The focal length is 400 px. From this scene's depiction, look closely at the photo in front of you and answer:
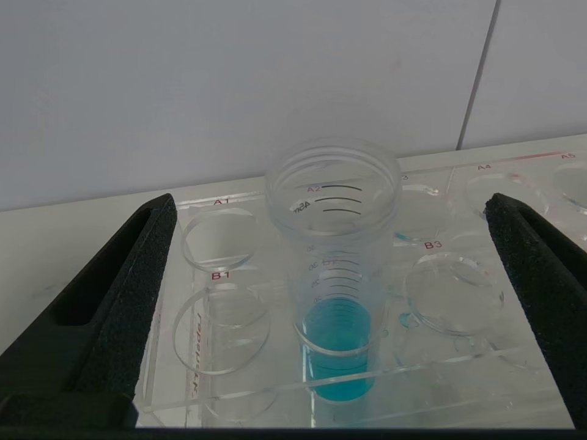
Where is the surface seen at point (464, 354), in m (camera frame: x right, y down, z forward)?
(0.075, 0.058, 0.171)

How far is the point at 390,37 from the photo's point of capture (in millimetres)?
223

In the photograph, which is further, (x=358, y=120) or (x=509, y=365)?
(x=358, y=120)

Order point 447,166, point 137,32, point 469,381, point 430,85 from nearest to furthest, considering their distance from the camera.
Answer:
point 469,381 → point 137,32 → point 430,85 → point 447,166

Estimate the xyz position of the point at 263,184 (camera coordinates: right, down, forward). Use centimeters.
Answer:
(-2.0, -2.5, 27.7)

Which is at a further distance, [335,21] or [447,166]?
[447,166]

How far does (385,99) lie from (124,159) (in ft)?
0.572

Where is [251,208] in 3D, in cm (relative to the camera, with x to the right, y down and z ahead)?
(-2.8, -0.8, 26.2)

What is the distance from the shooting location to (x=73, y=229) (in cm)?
26.2

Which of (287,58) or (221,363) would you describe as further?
(287,58)

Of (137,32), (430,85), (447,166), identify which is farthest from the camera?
(447,166)

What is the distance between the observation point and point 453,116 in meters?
0.270

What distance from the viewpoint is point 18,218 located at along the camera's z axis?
0.271 metres

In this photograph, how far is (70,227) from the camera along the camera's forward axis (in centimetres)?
26.3

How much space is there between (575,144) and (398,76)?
16.3cm

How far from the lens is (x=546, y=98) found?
10.64 inches

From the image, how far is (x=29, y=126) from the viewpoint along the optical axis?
0.762 feet

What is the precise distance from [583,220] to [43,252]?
13.33 inches

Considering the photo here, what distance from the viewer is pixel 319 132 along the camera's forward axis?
10.40 inches

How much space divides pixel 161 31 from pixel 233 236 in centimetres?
12.0

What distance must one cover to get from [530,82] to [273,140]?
17.6 centimetres

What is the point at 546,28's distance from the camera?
232 mm

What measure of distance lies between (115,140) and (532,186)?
275mm
